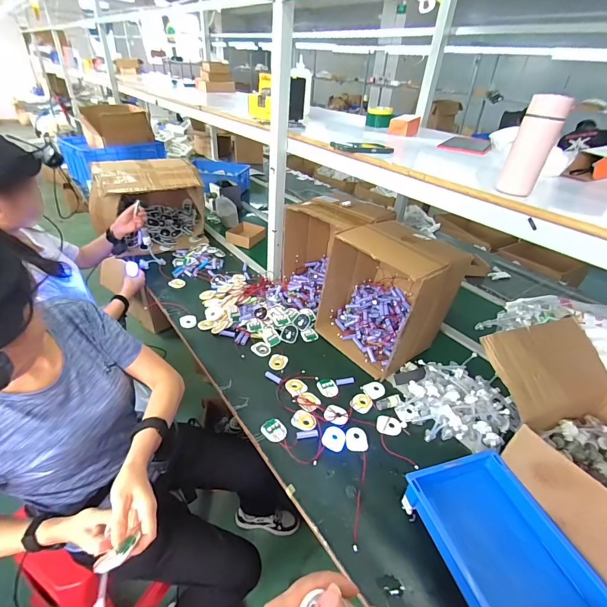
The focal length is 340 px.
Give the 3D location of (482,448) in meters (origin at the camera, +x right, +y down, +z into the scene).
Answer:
(0.434, 0.353, 0.821)

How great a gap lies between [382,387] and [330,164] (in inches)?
28.02

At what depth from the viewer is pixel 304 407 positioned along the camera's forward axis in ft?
2.887

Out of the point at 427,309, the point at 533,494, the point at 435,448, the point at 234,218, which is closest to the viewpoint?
the point at 533,494

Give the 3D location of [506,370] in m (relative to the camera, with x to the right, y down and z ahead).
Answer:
(0.444, 0.146, 0.740)

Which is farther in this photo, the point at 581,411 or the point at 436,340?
the point at 436,340

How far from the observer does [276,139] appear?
42.78 inches

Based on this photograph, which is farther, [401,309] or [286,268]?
[286,268]

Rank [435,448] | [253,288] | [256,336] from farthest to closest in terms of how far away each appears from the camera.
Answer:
[253,288] → [256,336] → [435,448]

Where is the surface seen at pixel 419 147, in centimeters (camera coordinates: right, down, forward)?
(43.5, -58.5, 127.2)

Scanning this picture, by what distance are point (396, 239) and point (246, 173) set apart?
1.859 metres

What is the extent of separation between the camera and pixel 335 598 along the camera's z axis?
0.808 feet

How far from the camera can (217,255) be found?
1.573 meters

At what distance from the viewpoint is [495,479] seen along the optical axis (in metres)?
0.702

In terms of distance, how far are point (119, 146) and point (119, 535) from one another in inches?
98.26

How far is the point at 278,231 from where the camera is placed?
4.222 ft

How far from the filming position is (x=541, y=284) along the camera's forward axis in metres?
1.715

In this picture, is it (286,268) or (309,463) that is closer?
(309,463)

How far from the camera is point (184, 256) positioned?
4.997 ft

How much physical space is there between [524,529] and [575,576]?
89 mm

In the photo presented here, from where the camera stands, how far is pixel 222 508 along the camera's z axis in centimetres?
141.9

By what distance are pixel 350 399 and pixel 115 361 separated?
584 mm

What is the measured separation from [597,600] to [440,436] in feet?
1.188
